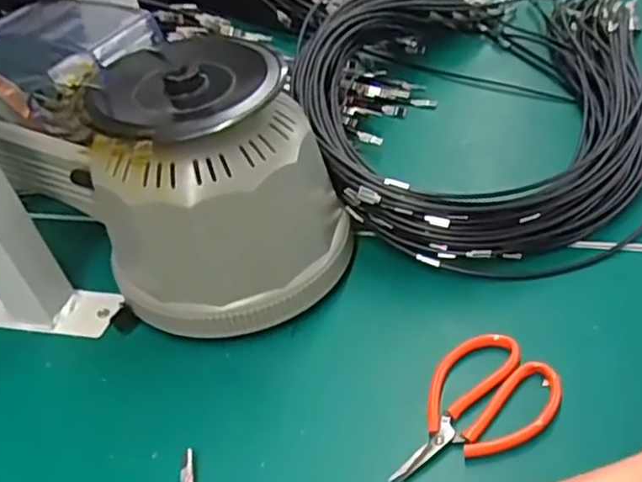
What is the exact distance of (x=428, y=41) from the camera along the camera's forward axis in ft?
2.310

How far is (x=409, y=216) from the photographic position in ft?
1.488

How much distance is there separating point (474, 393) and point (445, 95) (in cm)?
35.1

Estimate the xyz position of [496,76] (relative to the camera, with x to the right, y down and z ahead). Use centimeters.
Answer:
(17.8, -16.5, 66.4)

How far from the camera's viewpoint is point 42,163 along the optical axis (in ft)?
1.589

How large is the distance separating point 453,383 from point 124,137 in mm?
229

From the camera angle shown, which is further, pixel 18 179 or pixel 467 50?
pixel 467 50

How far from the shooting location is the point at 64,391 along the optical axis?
1.474 feet

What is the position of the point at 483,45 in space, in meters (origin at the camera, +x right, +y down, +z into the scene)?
(0.178, -0.212, 0.722)

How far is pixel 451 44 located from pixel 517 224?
337mm

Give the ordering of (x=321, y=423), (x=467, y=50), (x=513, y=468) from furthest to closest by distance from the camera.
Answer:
(x=467, y=50), (x=321, y=423), (x=513, y=468)

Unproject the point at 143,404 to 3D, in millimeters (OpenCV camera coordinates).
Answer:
(-106, 101, 429)

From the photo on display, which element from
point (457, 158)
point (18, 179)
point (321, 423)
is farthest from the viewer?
point (457, 158)

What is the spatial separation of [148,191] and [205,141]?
4.2 centimetres

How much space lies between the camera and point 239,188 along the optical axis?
1.304 feet

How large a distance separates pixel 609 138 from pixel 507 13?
31.8cm

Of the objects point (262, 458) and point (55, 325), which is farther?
point (55, 325)

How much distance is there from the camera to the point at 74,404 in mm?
440

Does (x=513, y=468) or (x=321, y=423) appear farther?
(x=321, y=423)

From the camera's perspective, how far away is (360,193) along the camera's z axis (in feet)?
1.514

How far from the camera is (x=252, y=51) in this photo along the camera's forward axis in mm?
441

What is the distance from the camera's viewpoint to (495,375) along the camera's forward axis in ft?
1.273

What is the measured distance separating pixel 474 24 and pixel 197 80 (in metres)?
0.421
